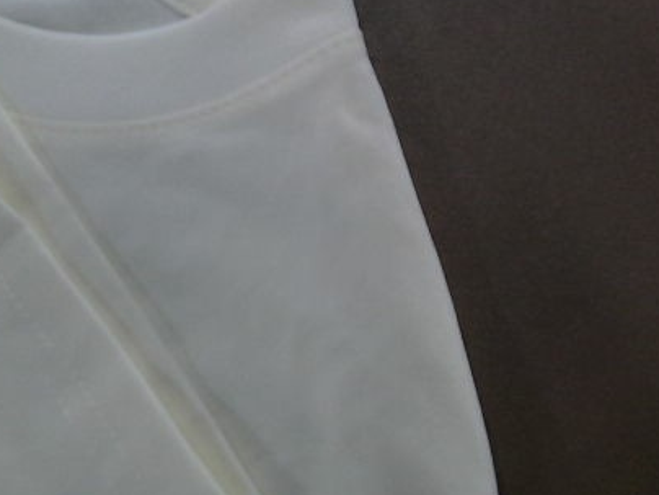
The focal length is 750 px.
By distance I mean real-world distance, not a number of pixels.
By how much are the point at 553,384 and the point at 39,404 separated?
11.2cm

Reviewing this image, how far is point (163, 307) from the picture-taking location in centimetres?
16.6

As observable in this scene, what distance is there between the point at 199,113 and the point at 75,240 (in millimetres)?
40

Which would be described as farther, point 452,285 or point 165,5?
point 165,5

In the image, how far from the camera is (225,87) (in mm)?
169

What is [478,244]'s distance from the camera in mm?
154

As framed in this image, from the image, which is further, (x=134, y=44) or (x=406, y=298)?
(x=134, y=44)

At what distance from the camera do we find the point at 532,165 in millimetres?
154

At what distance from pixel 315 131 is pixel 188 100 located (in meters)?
0.03

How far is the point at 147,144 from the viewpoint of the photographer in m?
0.17

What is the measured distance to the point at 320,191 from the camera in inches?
6.37

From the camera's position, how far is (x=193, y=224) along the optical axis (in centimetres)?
16.7

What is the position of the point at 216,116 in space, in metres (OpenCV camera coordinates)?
(-0.025, -0.029, 0.169)

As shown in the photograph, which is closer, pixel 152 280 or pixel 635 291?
pixel 635 291

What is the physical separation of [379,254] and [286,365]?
0.100 ft

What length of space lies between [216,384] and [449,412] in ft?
0.16

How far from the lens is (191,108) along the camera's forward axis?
0.17m

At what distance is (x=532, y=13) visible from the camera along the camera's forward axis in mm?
158

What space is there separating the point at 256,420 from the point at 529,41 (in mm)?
97

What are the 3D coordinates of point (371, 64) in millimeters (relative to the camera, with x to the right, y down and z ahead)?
(9, -39, 164)

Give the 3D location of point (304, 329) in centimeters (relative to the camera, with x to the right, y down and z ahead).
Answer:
(-0.5, 1.7, 15.9)
